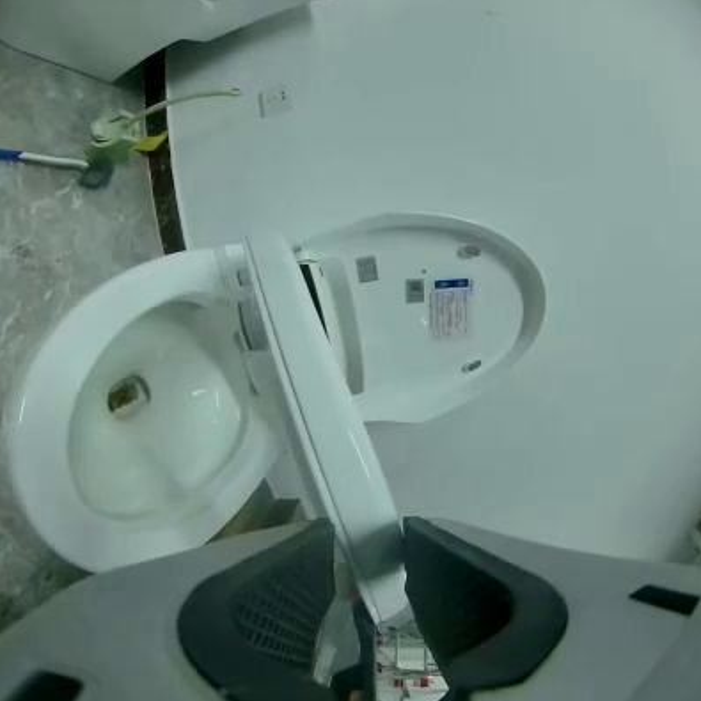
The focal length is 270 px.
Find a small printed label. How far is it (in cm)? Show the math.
Location: (451, 295)
Endpoints: (451, 281), (451, 338)
Size in the image = 338 - 281 = 57 px
Physical size ≈ 12.5 cm
Depth = focal length · physical size / size in the image = 270 · 12.5 / 57 = 59.2 cm
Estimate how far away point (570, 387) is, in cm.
67.9
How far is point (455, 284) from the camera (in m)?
0.54
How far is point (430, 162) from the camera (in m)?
0.50
